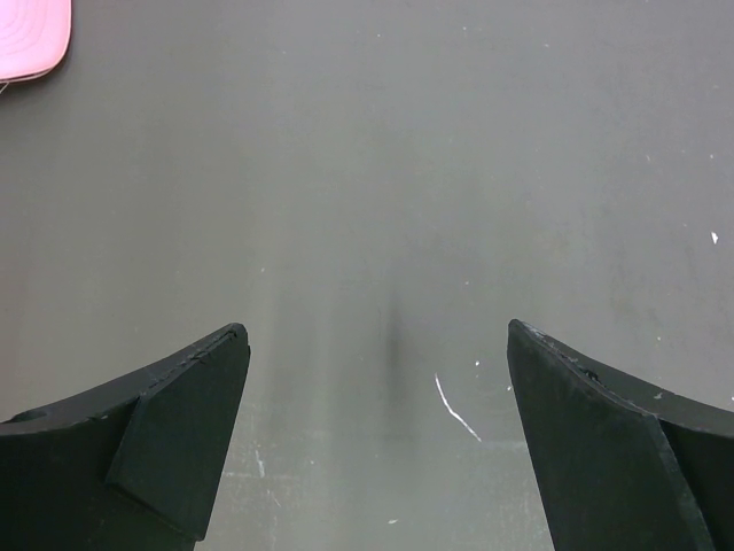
- Give me the depth of the spot at column 350, row 247.
Options: 9.9 centimetres | 16.2 centimetres | 26.5 centimetres | 43.3 centimetres
- 26.5 centimetres
- The spot at column 186, row 441 — depth?
Options: 10.3 centimetres | 1.1 centimetres | 4.8 centimetres | 2.3 centimetres
- 10.3 centimetres
- What depth would a depth sensor at the camera report for the spot at column 46, row 60?
Options: 95.3 centimetres | 171.1 centimetres | 53.0 centimetres | 29.5 centimetres
- 29.5 centimetres
- I want to know how far the spot at column 616, row 289 is from the camera.
Options: 35.9 centimetres | 24.9 centimetres
- 24.9 centimetres
- the depth at the spot at column 458, row 206?
Options: 26.7 centimetres | 39.5 centimetres | 58.5 centimetres | 86.6 centimetres
- 26.7 centimetres
